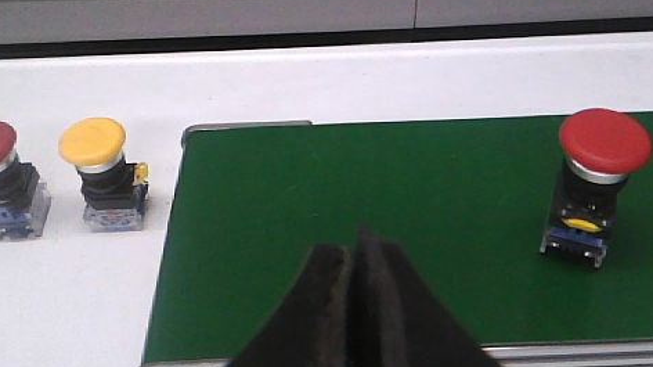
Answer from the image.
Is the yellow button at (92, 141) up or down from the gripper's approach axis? Down
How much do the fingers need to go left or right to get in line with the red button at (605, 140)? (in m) Right 0.118 metres
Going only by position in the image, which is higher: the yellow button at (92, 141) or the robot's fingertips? The yellow button at (92, 141)
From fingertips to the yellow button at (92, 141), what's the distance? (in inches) 12.7 inches
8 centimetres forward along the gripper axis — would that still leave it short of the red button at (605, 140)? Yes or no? Yes
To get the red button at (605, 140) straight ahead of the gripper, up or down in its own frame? Down
